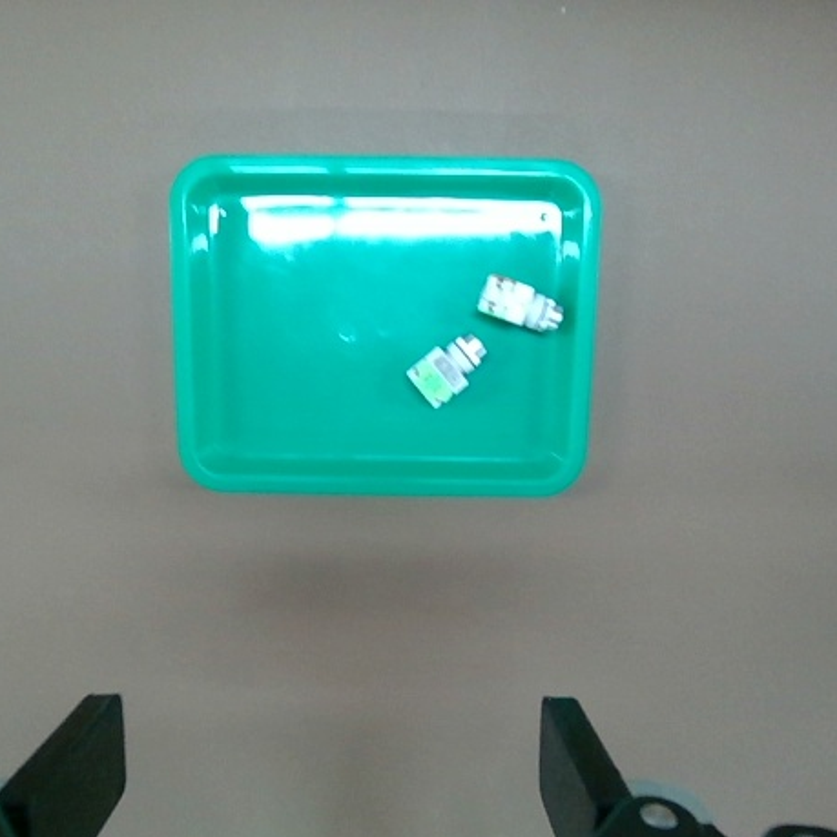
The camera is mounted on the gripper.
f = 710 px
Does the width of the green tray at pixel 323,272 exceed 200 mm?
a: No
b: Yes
b: Yes

